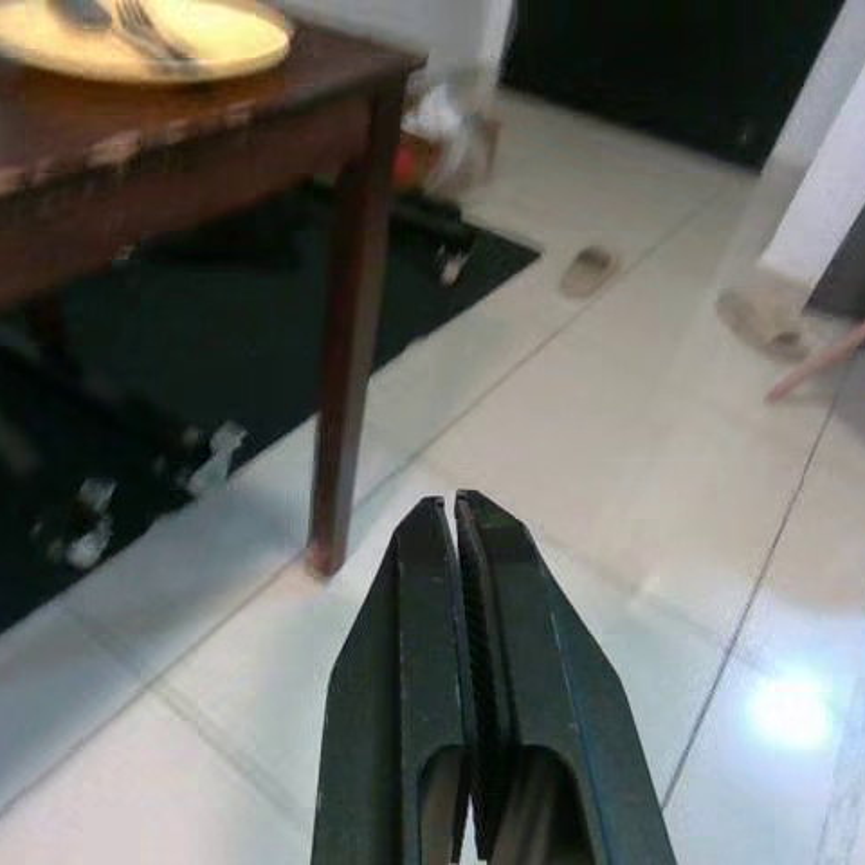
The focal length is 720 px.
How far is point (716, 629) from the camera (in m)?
1.01
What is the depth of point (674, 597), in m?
1.05
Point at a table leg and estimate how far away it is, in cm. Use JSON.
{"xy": [364, 181], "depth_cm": 61.5}
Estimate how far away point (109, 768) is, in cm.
79.7
